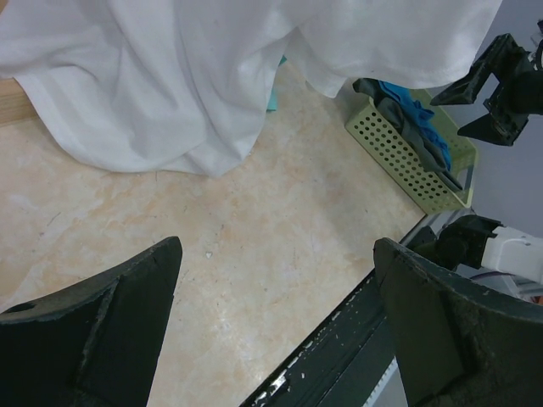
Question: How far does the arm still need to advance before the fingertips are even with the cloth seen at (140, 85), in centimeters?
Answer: 24.2

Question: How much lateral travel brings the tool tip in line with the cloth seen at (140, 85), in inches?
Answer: left by 5.8

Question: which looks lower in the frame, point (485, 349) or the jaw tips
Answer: point (485, 349)

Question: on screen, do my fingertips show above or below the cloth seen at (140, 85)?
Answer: below

